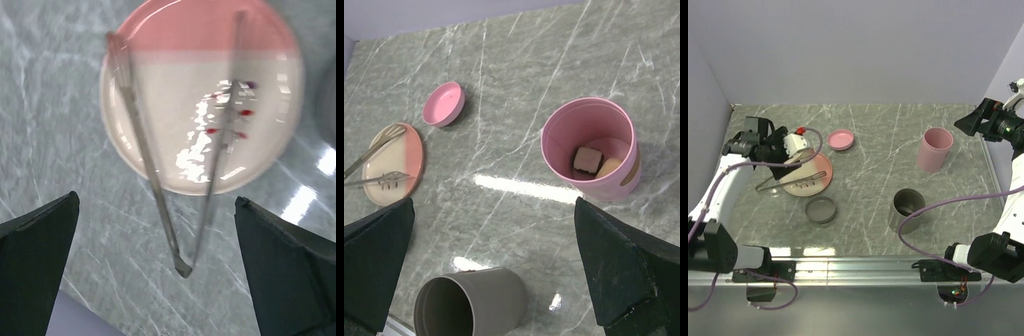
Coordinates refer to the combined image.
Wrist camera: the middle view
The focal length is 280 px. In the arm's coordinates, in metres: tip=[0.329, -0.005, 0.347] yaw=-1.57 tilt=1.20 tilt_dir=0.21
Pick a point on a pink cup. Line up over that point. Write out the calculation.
Pink cup: at (551, 143)
Going straight down, the gripper lands at: (605, 233)
Offset right in the image ~ -0.039 m
Offset up in the image ~ 0.113 m
Image right, in the arm's axes = (cos(yaw), sin(yaw)) = (cos(-1.57), sin(-1.57)) = (0.001, -1.000)
Image up, in the arm's axes = (-sin(yaw), cos(yaw)) = (1.000, 0.001)
Move = offset right * image right + offset up * image up = -0.039 * (0.001, -1.000) + 0.113 * (1.000, 0.001) = (0.113, 0.039) m
New position = tip + move = (0.329, -0.005) + (0.113, 0.039) = (0.442, 0.034) m
Distance to move = sqrt(0.113**2 + 0.039**2) = 0.120 m
Lined up before the move (within 0.02 m)? 0.120 >= 0.02, so no
